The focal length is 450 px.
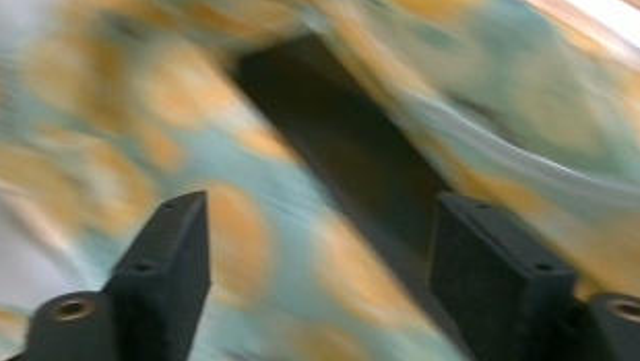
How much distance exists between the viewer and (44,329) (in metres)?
0.06

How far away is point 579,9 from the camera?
37.7 cm

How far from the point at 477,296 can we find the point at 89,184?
0.18 m

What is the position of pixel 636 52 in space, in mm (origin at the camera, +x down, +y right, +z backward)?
(-95, 235, -356)

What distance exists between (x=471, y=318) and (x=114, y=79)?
0.20m

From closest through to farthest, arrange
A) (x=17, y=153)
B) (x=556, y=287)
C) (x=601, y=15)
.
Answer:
(x=556, y=287), (x=17, y=153), (x=601, y=15)

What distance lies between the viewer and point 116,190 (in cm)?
19.9

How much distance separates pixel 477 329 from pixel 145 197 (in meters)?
0.16

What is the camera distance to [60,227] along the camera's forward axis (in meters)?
0.19

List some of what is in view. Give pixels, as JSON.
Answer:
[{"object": "bag", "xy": [292, 258]}]

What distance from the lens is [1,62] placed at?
0.677 feet

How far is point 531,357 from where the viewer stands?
75 millimetres

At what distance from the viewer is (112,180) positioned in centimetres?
20.1

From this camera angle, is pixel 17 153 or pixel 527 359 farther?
pixel 17 153

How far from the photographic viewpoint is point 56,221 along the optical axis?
19.2 centimetres

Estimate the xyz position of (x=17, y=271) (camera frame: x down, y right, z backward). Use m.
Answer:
(0.039, -0.132, -0.182)

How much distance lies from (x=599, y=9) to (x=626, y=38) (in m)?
0.04

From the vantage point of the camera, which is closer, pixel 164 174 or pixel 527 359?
pixel 527 359
